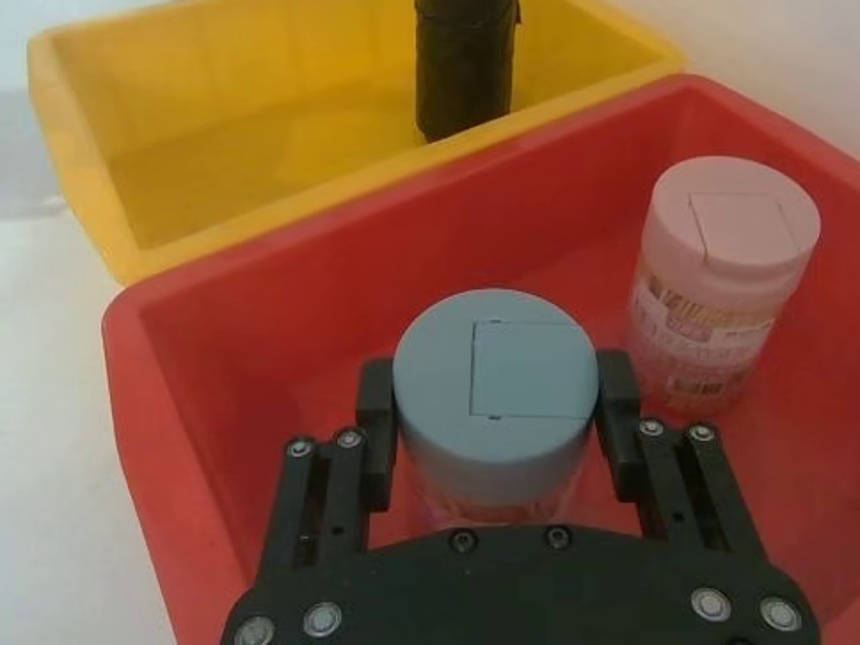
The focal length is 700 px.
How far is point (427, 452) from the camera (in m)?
0.160
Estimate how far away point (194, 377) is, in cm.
21.4
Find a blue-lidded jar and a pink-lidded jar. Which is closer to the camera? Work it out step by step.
Blue-lidded jar: at (491, 395), depth ≈ 16.3 cm
Pink-lidded jar: at (722, 276), depth ≈ 19.6 cm
Comparison: 16.3 < 19.6
Closer to the camera: blue-lidded jar
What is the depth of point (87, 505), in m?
0.224
